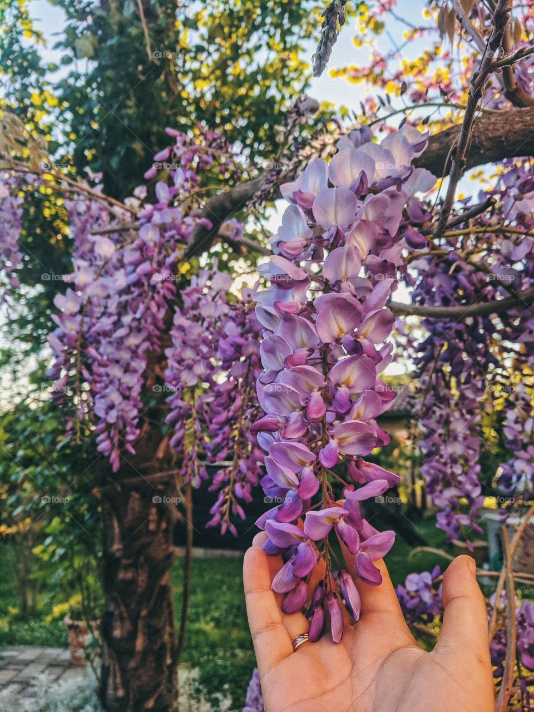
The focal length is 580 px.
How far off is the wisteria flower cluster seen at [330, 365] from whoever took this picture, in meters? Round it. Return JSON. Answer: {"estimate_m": 0.31}
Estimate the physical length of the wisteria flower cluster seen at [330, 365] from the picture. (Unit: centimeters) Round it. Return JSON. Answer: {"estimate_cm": 26}
